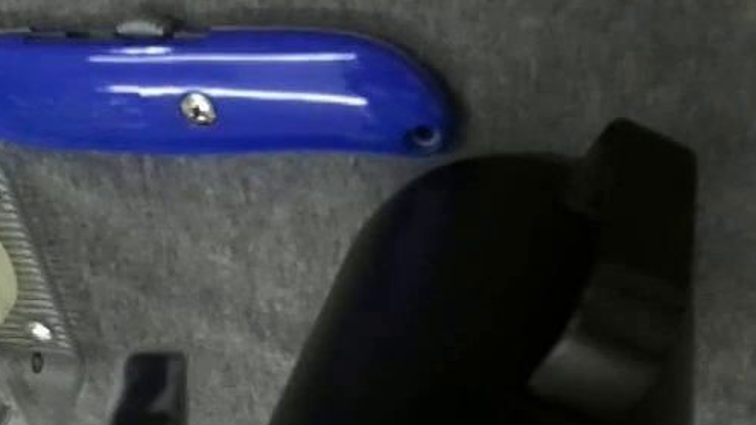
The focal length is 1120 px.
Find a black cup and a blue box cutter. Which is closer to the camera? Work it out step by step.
Black cup: at (438, 322), depth ≈ 20.6 cm
Blue box cutter: at (180, 90), depth ≈ 26.0 cm
Compare the depths: 20.6 < 26.0
Closer to the camera: black cup
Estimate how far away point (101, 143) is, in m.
0.28
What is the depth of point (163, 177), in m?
0.30
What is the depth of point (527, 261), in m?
0.21
